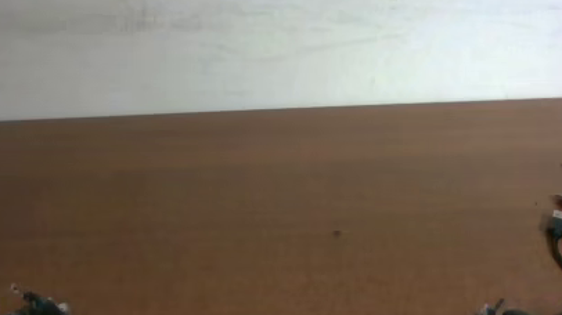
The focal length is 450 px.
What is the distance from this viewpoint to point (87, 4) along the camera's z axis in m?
0.57

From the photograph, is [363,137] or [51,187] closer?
[51,187]

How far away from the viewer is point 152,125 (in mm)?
605

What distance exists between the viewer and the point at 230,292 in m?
0.34

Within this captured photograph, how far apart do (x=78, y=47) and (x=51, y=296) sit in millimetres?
368

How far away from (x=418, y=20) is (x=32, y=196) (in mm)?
499

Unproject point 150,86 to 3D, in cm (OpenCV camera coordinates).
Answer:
(-17.8, -9.7, 61.9)

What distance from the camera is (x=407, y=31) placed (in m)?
0.59

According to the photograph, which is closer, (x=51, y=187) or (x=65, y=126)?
(x=51, y=187)

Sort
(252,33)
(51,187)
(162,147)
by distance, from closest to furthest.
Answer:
(51,187), (162,147), (252,33)

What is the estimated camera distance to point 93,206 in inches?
17.40

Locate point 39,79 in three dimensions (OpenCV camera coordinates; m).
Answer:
(-0.326, -0.106, 0.613)

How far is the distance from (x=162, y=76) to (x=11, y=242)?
29.4 centimetres

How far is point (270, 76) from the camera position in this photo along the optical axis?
61.6cm

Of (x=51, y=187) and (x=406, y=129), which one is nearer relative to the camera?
(x=51, y=187)

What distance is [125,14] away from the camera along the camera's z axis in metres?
0.57

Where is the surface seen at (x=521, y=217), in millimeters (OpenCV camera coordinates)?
(216, 54, 398)

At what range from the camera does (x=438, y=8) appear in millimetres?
575

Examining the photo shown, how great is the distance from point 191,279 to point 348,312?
0.404ft

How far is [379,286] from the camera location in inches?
13.11

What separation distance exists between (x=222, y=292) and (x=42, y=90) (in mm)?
445

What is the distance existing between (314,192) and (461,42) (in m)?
0.32

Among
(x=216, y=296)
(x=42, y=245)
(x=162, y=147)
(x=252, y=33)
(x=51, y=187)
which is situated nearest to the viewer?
(x=216, y=296)
